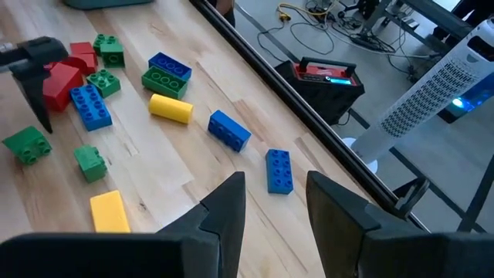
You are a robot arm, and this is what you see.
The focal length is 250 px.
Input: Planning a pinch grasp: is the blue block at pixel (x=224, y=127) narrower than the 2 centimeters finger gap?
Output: nope
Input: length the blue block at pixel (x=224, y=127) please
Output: 6.5 centimeters
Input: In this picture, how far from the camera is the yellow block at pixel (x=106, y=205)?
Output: 26.6 centimeters
